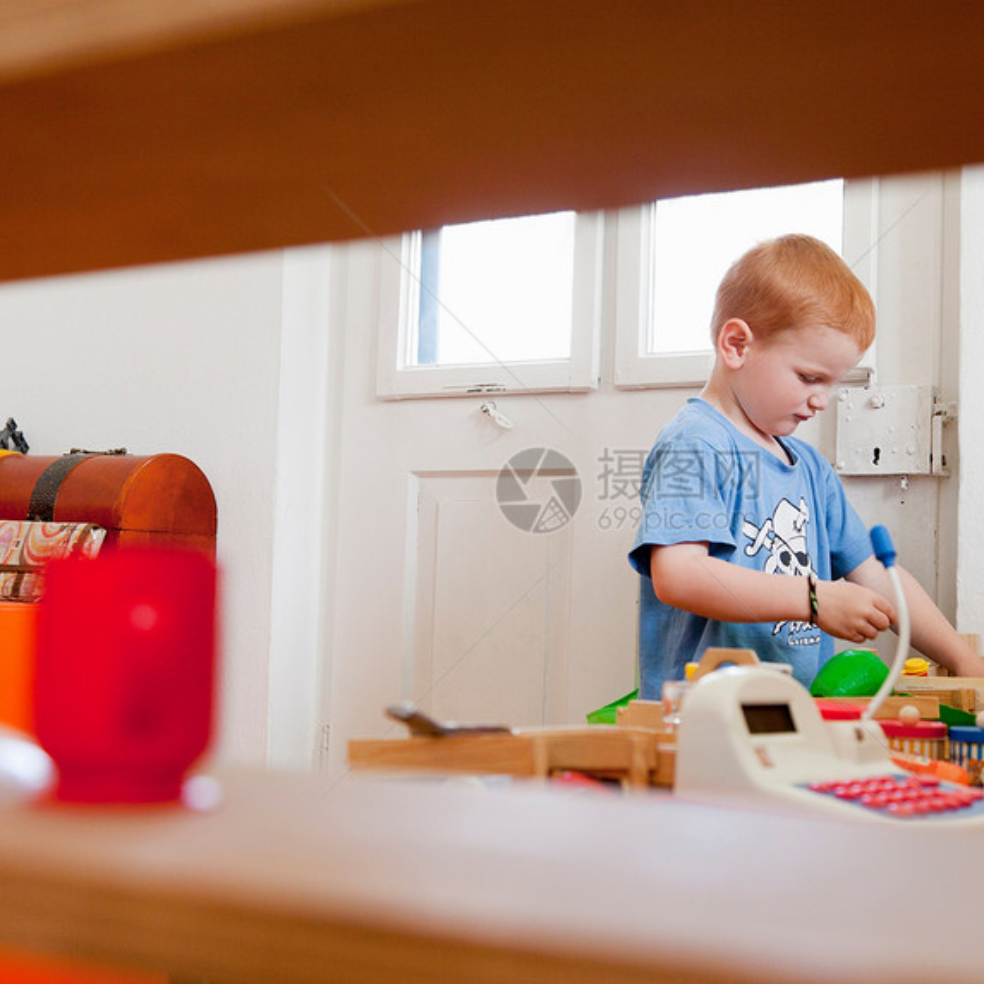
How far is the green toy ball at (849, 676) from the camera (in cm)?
94.4
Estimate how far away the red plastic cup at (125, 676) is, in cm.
32.2
